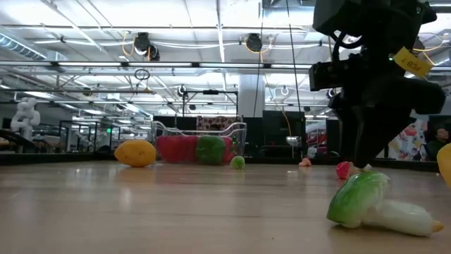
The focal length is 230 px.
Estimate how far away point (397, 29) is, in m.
0.27
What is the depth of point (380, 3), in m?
0.25
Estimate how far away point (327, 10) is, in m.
0.26
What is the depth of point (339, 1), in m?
0.25
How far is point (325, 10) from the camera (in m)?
0.27
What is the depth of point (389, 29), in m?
0.27
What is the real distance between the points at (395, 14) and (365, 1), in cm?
5.3
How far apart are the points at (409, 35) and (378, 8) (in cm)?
5.3
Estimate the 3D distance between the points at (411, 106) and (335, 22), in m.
0.12
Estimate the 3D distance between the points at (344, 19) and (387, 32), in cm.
6.0
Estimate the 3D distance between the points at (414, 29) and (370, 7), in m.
0.07
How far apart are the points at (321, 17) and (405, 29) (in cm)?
9.8
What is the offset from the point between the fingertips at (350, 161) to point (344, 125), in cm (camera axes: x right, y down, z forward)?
0.7, -5.0, 3.1
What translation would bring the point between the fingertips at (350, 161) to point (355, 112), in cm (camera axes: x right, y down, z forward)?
-1.6, -6.4, -4.0
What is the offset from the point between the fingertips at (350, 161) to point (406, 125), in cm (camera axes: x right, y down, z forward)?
2.7, -4.8, -6.1
